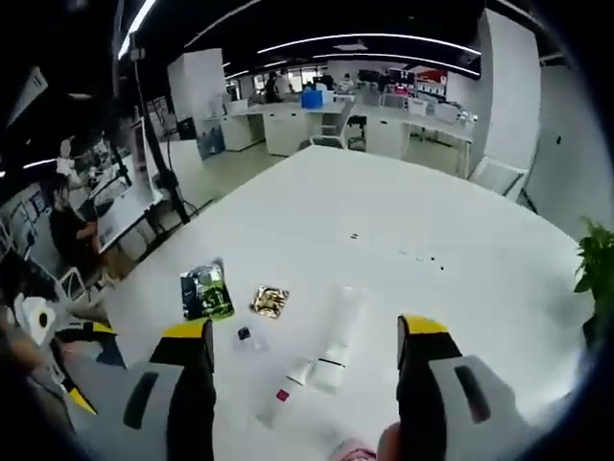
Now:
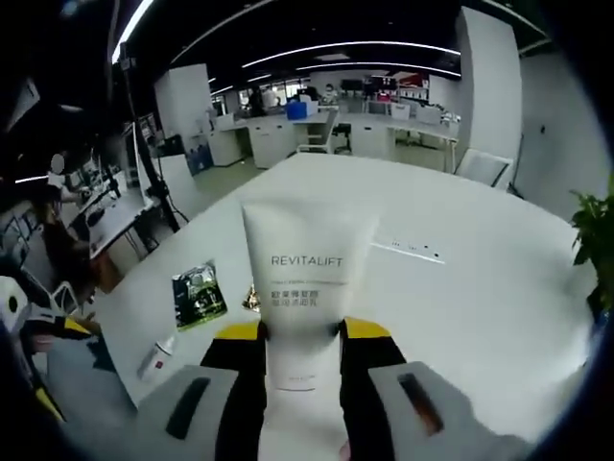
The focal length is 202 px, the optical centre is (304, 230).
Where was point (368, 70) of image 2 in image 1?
[386, 62]
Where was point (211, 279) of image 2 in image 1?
[219, 279]
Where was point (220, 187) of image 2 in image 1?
[231, 173]
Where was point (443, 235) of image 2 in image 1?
[450, 249]
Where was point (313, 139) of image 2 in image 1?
[327, 129]
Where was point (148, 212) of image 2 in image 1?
[157, 206]
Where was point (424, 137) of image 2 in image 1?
[439, 134]
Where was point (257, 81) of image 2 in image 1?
[273, 66]
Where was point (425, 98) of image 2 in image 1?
[442, 94]
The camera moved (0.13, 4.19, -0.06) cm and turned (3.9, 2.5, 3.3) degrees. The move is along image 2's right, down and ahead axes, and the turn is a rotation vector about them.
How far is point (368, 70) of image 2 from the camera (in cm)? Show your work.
Same point in image 1: (386, 62)
Lens distortion: too large to triangulate
Estimated depth ≈ 380.0 cm
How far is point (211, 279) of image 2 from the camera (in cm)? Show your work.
Same point in image 1: (219, 279)
Lens distortion: too large to triangulate
Estimated depth ≈ 40.1 cm
